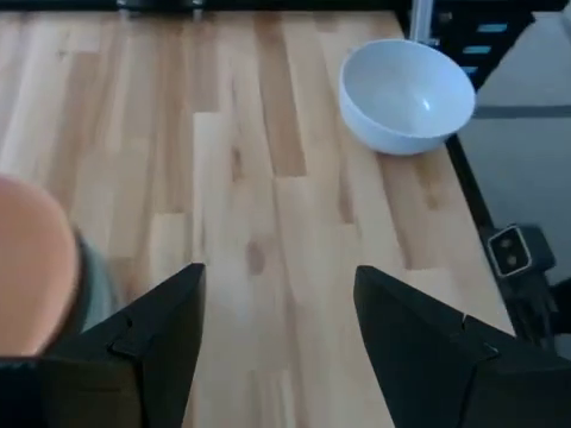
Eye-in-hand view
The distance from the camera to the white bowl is 19 in.
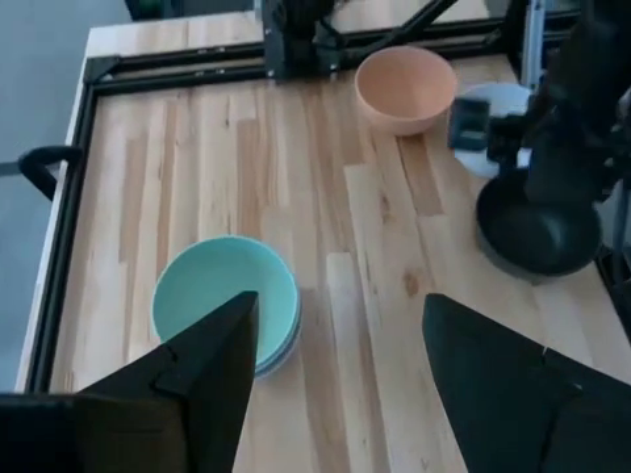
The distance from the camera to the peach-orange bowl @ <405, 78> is 27 in.
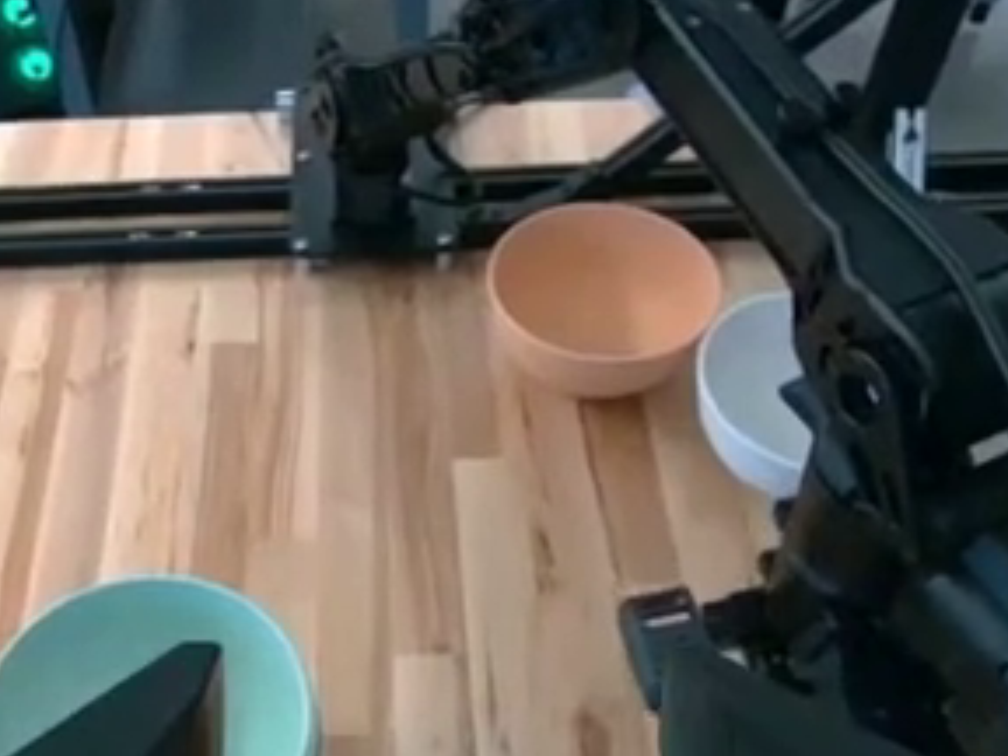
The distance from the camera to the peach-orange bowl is 31 in.
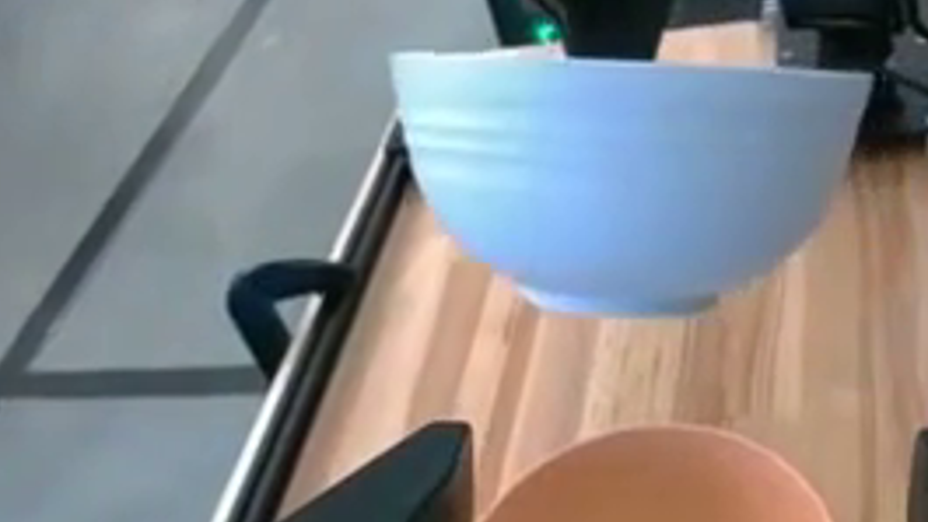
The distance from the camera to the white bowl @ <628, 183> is 11 in.
